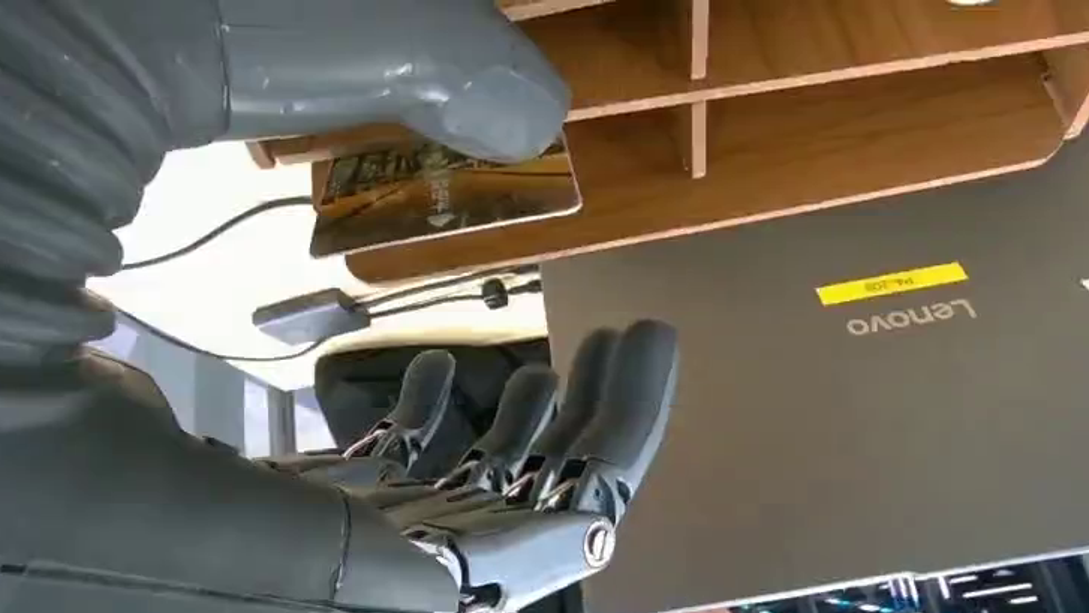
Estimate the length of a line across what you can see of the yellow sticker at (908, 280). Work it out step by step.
Physical size: about 7.6 cm
Endpoints: (819, 297), (964, 270)
Apparent size = sqrt((964 - 819)^2 + (297 - 270)^2) = 147 px
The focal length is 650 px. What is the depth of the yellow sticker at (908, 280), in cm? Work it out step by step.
Depth = focal length * physical size / apparent size = 650 * 7.6 / 147 = 33.6 cm
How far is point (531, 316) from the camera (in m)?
0.60
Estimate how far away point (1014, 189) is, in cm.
36.9
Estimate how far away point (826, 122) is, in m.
0.18
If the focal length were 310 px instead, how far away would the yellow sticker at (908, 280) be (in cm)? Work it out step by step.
Depth = focal length * physical size / apparent size = 310 * 7.6 / 147 = 16.0 cm
